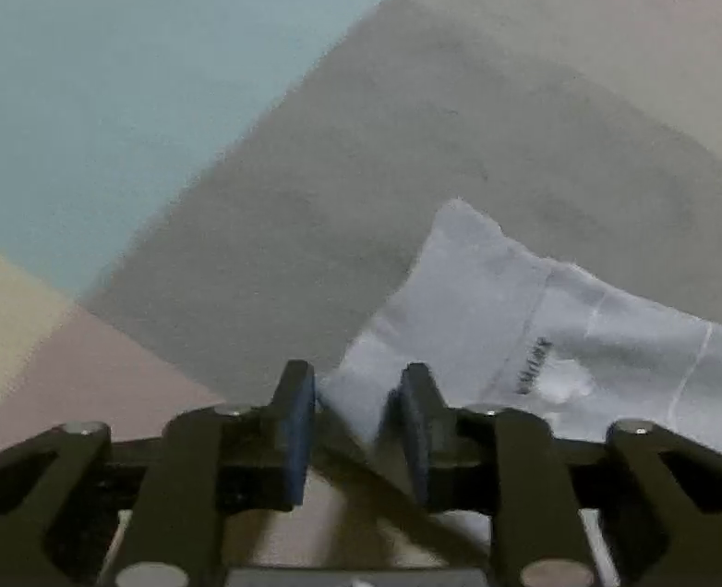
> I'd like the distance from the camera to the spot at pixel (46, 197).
Approximately 7.7 inches
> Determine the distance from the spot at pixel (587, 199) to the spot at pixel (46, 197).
Approximately 7.8 inches
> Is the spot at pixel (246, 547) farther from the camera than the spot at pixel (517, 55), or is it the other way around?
The spot at pixel (517, 55)
